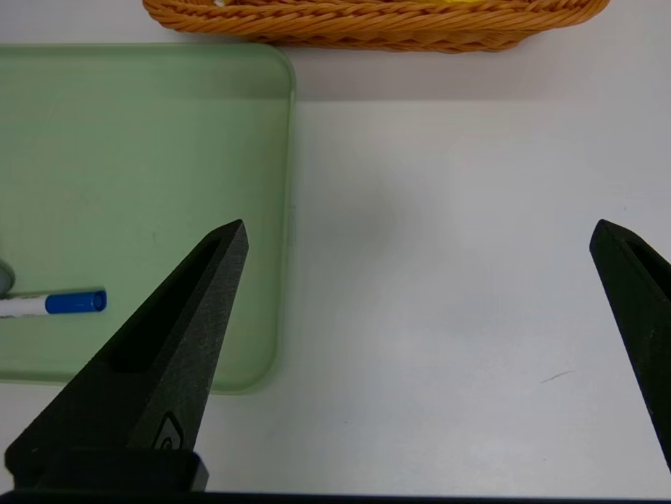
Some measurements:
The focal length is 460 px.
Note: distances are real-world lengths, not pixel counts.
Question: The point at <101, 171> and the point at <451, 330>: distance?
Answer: 303 millimeters.

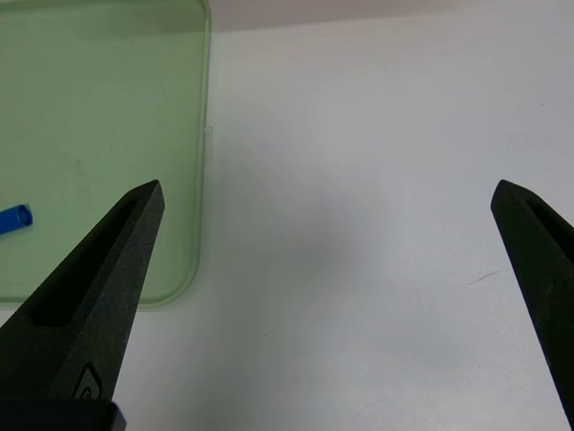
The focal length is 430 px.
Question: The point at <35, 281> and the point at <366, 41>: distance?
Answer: 320 millimeters.

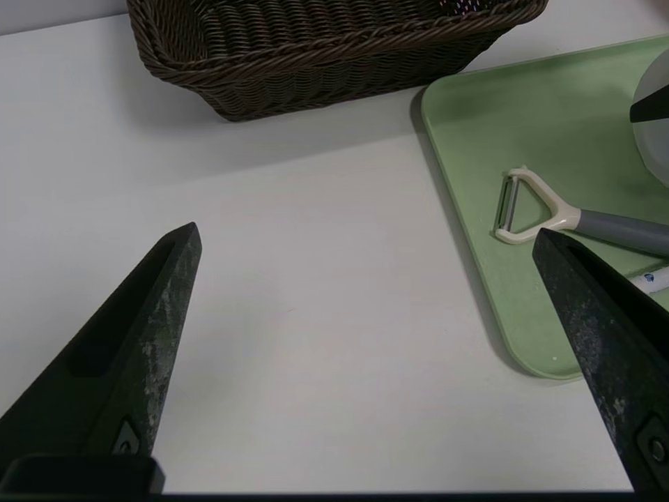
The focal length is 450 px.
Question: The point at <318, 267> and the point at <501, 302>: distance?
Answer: 140 millimeters.

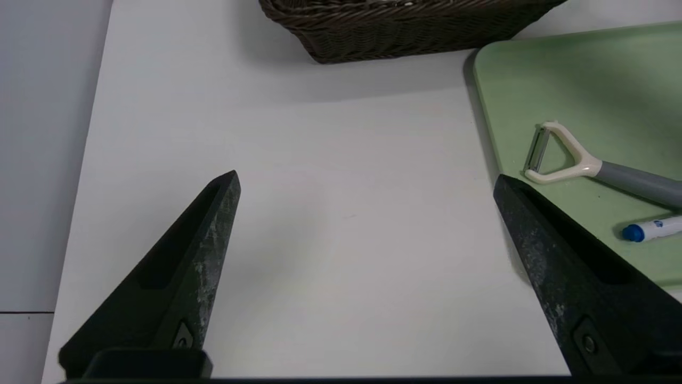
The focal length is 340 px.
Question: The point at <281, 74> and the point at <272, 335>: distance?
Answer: 275 millimeters.

